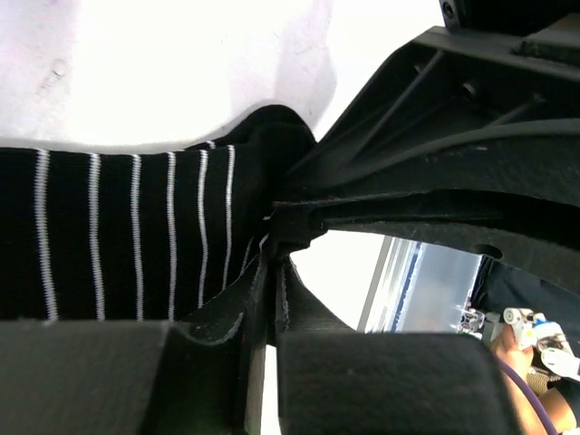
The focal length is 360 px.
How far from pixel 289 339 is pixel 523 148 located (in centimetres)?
7.0

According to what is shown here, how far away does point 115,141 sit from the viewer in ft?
0.327

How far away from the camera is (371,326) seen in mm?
298

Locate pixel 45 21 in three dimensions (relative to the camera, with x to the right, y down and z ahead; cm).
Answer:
(-5.6, -4.6, 8.1)

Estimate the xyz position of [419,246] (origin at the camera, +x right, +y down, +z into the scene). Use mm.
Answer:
(128, 26, 346)

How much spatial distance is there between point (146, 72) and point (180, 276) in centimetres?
6.5

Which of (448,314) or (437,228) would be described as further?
(448,314)

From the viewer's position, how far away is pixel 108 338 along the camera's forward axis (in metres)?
0.033

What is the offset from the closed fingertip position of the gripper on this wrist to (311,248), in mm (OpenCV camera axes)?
(18, -2, 48)

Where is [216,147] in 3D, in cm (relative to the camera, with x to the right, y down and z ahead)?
(-2.5, -2.5, 12.4)

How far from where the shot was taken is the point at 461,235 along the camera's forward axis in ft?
0.352

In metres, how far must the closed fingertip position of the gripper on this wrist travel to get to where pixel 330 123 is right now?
0.081

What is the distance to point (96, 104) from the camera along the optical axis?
0.093m

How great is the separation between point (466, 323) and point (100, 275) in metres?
0.751

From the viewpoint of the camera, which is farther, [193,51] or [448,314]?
[448,314]

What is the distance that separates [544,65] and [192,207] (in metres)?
0.102

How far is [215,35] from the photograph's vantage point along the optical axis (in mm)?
117

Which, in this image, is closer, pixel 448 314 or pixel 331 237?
pixel 331 237

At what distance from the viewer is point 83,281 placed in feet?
0.314

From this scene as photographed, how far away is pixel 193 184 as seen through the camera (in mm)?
116

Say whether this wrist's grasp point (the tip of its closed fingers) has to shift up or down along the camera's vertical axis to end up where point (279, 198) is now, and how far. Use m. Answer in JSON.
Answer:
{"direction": "up", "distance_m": 0.026}

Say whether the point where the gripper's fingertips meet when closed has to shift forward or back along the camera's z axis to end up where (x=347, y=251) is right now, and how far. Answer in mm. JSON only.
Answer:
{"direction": "forward", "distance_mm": 84}

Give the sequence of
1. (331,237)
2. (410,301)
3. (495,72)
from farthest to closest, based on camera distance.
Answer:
(410,301) > (331,237) > (495,72)

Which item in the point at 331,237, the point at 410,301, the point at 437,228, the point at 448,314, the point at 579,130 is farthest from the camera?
the point at 448,314

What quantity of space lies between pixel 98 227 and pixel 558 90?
4.56 inches

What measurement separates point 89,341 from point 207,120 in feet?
0.332

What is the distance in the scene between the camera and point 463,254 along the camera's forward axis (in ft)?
1.817
